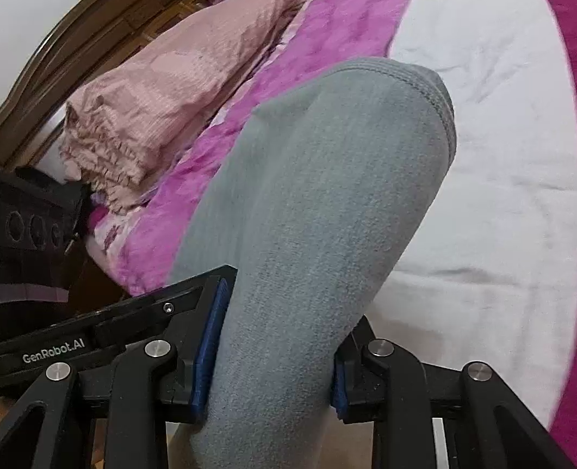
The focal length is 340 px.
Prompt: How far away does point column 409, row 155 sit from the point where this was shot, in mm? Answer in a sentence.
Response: Its depth is about 87 millimeters.

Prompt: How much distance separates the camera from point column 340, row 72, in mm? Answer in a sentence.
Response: I'd estimate 101 millimeters.

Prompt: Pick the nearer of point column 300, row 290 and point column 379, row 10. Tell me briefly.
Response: point column 300, row 290

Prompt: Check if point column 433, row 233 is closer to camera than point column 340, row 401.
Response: no

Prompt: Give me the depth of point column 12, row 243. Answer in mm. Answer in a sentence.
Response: I'd say 133 millimeters.

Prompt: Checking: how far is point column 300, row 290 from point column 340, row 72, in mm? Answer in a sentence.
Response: It's about 72 millimeters.

